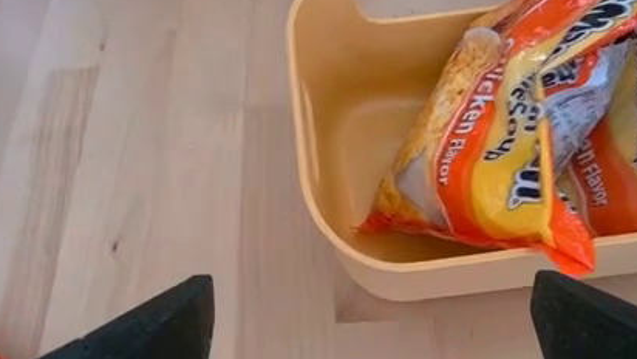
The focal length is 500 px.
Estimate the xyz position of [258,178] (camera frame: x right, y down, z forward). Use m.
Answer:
(-0.032, 0.000, 0.272)

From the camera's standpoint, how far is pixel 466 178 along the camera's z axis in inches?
7.15

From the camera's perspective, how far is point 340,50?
0.837 ft

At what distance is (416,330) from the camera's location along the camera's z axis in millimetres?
224

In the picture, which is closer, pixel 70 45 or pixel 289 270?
pixel 289 270

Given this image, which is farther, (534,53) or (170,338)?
(534,53)

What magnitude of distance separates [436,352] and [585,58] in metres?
0.132

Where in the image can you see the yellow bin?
(340, 234)

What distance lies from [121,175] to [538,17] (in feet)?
0.722

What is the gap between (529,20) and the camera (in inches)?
8.03

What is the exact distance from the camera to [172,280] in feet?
0.807

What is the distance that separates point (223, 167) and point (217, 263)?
5.6cm

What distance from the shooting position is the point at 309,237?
0.826 ft

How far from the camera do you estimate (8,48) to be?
34.2 cm

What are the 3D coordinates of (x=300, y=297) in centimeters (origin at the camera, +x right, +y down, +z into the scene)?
(-0.8, 5.6, 23.6)

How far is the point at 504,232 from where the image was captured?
6.49 inches

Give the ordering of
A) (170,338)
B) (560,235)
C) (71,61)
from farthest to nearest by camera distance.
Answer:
(71,61), (560,235), (170,338)

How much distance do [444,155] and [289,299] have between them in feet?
0.325
